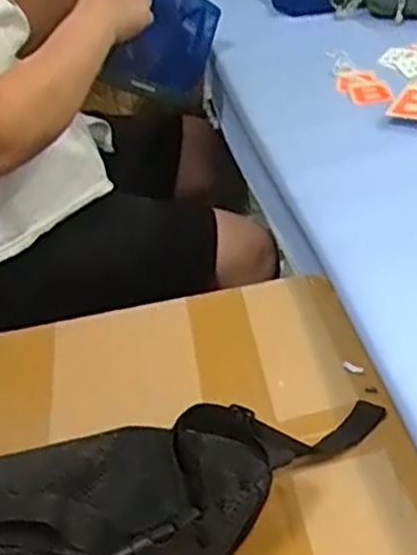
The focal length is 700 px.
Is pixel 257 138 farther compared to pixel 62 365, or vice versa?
pixel 257 138

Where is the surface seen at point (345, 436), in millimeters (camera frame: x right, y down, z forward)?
(103, 120, 514)

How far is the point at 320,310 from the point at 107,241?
52.1 centimetres

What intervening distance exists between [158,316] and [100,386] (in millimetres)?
98

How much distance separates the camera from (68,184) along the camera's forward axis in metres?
1.055

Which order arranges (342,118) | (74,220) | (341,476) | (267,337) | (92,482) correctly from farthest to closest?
(74,220), (342,118), (267,337), (341,476), (92,482)

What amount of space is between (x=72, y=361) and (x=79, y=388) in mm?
35

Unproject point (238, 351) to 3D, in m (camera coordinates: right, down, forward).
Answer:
(0.027, 0.065, 0.612)

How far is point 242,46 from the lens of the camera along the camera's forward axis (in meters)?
1.107

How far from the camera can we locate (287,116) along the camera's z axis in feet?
3.009

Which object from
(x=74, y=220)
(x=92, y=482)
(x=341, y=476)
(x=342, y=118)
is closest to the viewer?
(x=92, y=482)

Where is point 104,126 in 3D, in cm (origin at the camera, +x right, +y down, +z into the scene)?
(-16.9, -24.6, 119.7)

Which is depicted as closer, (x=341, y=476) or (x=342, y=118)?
(x=341, y=476)

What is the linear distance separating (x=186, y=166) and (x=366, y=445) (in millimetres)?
845

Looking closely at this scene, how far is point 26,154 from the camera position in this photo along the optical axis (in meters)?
0.935

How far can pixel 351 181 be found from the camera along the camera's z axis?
0.739 meters

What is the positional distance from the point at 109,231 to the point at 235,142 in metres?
0.234

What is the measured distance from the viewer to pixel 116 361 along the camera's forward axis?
61.3 cm

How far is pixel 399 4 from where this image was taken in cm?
116.5

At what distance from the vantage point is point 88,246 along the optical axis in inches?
42.47

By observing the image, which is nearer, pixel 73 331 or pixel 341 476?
pixel 341 476

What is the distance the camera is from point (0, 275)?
104.8cm

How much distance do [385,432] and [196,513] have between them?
0.642 ft
